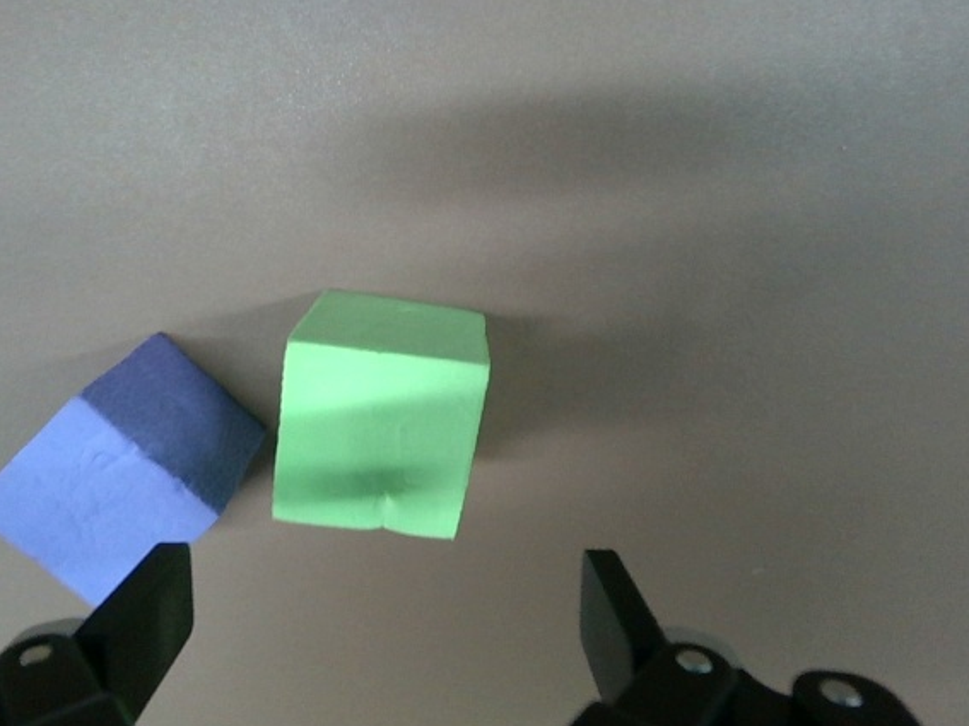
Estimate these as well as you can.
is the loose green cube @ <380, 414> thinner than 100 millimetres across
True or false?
true

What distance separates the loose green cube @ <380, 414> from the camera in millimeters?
about 197 millimetres

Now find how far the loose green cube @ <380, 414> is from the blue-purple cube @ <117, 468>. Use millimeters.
about 85 millimetres

